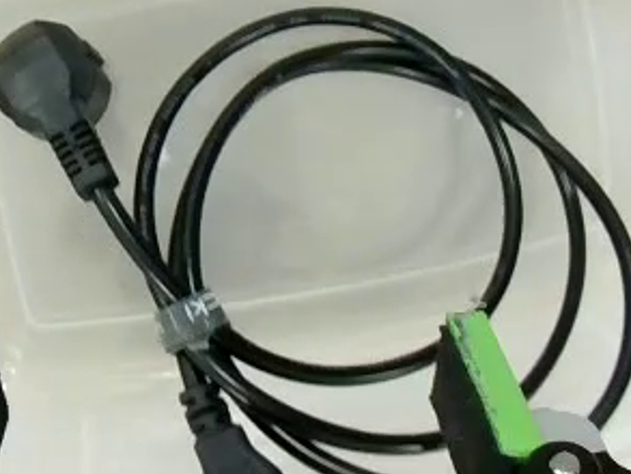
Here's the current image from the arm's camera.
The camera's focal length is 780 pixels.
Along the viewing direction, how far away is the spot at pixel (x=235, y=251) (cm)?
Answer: 28.9 centimetres.
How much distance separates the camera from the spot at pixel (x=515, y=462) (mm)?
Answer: 107 millimetres.
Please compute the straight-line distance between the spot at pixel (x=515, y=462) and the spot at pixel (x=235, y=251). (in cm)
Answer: 19.3 centimetres.
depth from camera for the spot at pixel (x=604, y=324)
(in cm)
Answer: 29.1 centimetres.
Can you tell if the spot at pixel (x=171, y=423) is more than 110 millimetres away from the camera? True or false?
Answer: True.
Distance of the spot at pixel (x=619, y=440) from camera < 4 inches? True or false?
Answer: False.
